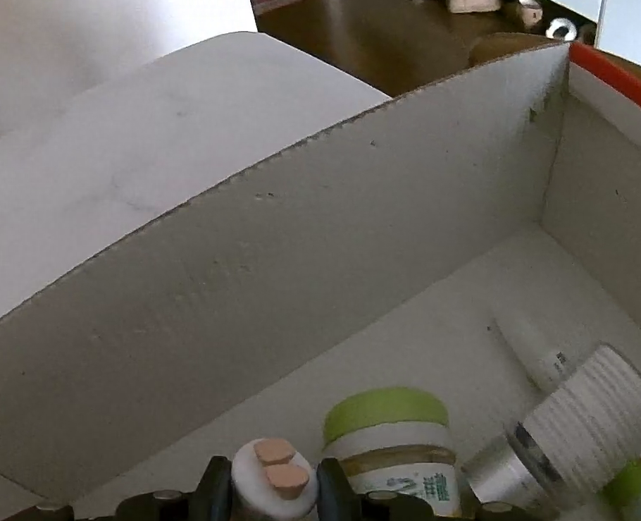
Does the spot at pixel (x=594, y=62) or the spot at pixel (x=169, y=128) sit farther from the camera?
Answer:
The more distant is the spot at pixel (x=169, y=128).
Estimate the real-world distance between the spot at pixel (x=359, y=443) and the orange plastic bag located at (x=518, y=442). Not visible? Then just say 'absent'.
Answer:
absent
20 centimeters — is the spot at pixel (x=63, y=108) closer than that to the camera? True or false?
Answer:
False
Locate a white cardboard box and estimate the distance from the camera (cm). Not visible? Then just say 'absent'.
Answer:
(x=209, y=311), 17.0 centimeters
Give the pixel coordinates of a green-lidded jar. Not visible? Then just say 'absent'.
Answer:
(x=389, y=438)
